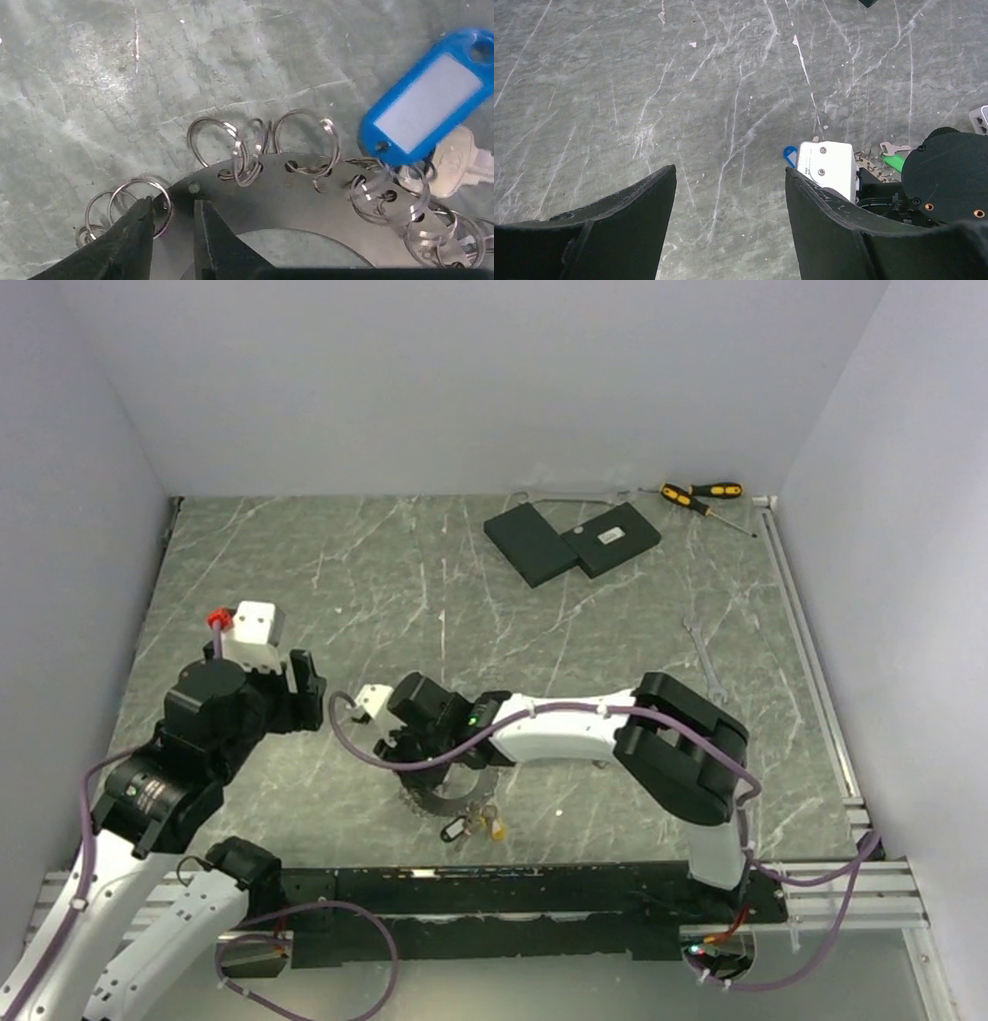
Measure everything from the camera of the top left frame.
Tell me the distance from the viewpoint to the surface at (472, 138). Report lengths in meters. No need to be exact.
0.15 m
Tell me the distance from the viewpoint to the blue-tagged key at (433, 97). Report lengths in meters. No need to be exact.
0.14 m
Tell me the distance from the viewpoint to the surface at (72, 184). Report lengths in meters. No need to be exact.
0.16 m
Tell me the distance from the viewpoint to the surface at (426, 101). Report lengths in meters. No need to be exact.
0.14 m
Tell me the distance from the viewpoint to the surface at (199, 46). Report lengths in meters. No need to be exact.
0.14 m
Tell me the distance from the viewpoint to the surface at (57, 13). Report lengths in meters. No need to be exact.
0.14 m
